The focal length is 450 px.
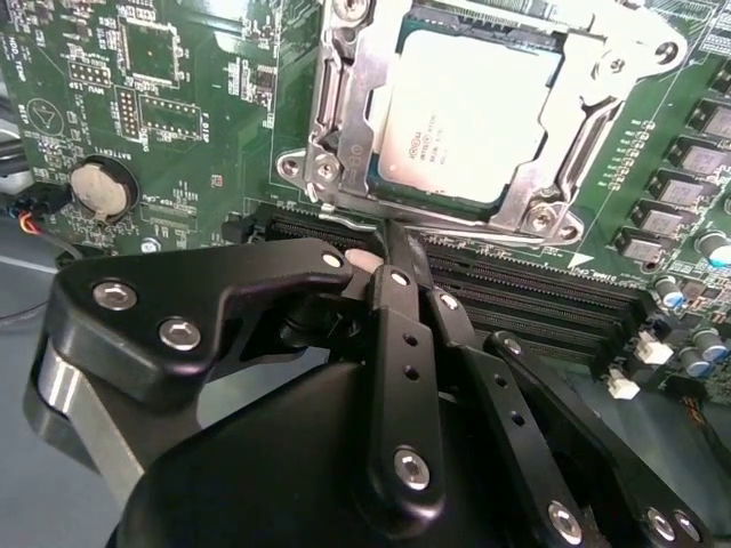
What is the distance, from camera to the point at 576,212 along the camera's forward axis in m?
0.148

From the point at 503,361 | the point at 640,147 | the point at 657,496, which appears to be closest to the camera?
the point at 657,496

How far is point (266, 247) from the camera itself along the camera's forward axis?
0.347 feet

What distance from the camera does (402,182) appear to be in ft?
0.462

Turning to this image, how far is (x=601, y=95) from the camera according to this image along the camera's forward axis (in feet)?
0.400

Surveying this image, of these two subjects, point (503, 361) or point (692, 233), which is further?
point (692, 233)

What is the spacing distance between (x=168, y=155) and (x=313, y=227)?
0.055 meters

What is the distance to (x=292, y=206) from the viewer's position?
6.31 inches

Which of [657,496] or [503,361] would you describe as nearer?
[657,496]

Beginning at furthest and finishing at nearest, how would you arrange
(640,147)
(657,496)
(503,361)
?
(640,147), (503,361), (657,496)

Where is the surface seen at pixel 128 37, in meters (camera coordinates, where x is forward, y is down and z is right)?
(0.133, -0.070, -0.070)

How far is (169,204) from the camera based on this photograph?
6.57 inches

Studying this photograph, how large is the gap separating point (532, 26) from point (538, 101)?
0.061ft

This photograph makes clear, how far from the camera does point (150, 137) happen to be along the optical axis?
5.97 inches

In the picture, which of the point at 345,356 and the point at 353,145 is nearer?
the point at 345,356

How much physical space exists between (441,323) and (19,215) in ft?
0.483

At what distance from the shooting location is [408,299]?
11.6 centimetres

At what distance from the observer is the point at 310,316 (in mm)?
111

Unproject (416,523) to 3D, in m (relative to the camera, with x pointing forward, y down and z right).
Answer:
(0.060, 0.034, 0.007)

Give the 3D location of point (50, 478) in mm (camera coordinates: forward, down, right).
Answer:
(124, 58, -87)

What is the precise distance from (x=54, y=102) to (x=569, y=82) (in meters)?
0.161

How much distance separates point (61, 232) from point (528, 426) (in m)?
0.187

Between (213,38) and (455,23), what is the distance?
0.069 metres
